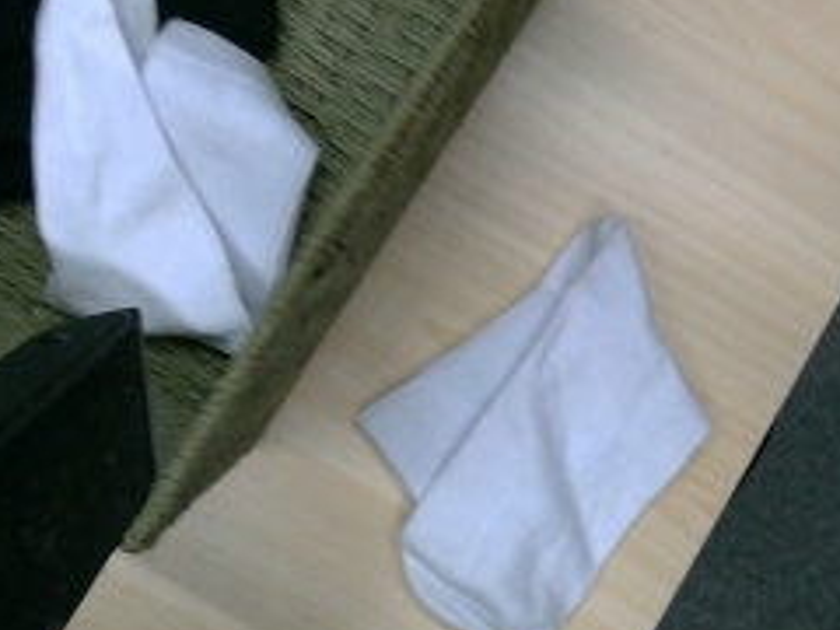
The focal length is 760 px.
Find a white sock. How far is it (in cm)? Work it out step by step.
Position in the image: (544, 428)
Endpoints: (407, 565), (666, 351)
Size in the image = sqrt((666 - 407)^2 + (565 - 351)^2) = 336 px
True size ≈ 13.6 cm
Distance = focal length * true size / size in the image = 760 * 13.6 / 336 = 30.8 cm
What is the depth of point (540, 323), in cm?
31.0
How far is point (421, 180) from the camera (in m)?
0.30
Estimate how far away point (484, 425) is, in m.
0.31
